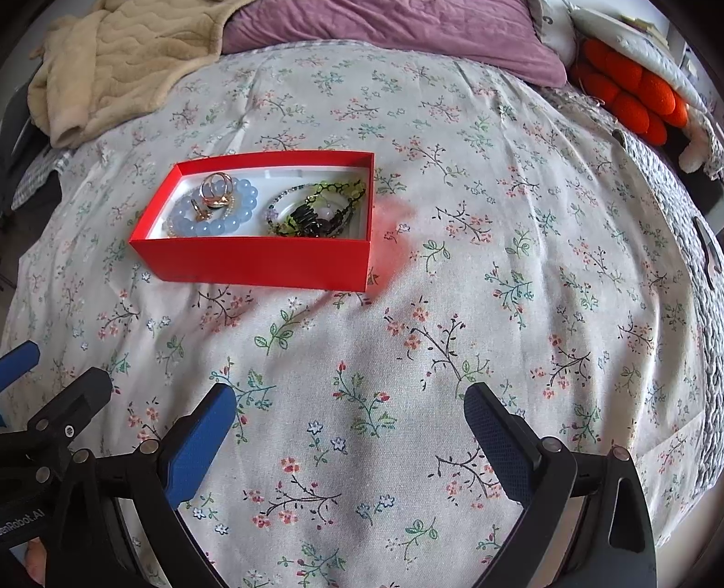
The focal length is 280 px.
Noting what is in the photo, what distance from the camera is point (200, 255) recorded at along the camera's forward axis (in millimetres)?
169

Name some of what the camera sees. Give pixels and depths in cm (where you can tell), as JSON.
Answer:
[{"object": "beige blanket", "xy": [125, 58]}, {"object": "red box", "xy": [259, 267], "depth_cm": 18.1}, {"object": "orange knotted cushion", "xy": [633, 90]}, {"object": "purple pillow", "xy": [398, 21]}, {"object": "pale blue bead bracelet", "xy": [208, 227]}]

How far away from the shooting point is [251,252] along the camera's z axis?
6.59 inches

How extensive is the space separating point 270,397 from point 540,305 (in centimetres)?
21.6

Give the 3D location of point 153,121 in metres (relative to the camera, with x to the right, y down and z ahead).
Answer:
(-0.345, -0.298, 0.314)

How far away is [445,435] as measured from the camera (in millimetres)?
155

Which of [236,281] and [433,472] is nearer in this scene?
[433,472]

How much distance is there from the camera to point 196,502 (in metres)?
0.122

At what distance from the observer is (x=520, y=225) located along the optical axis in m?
0.236

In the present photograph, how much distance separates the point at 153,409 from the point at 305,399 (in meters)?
0.120

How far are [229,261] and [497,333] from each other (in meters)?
0.195

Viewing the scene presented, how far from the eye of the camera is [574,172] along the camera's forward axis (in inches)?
11.04

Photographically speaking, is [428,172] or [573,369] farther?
[428,172]

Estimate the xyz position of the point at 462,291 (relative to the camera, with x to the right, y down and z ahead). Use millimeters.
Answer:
(74, -3, 201)

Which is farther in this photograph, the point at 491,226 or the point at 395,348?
the point at 491,226

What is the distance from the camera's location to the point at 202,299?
0.656 feet

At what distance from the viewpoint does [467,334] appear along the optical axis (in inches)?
7.38

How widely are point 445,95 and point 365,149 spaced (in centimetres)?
17.4
